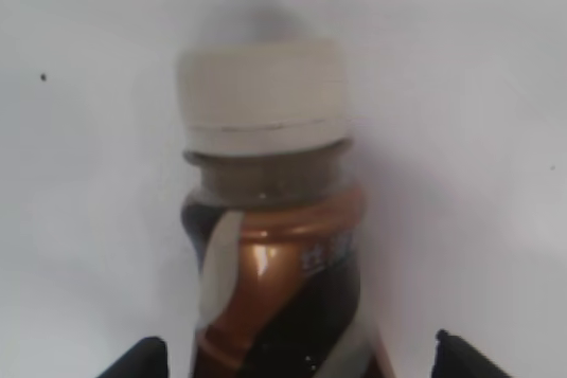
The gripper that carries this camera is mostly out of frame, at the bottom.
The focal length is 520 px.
how do i move the hand so it points straight at the white cap @ (264, 93), left/right and up/down
Give it in m.
=> 0.007 m left, 0.064 m up
Depth of the white cap @ (264, 93) from the viewer, in m?
=> 0.085 m
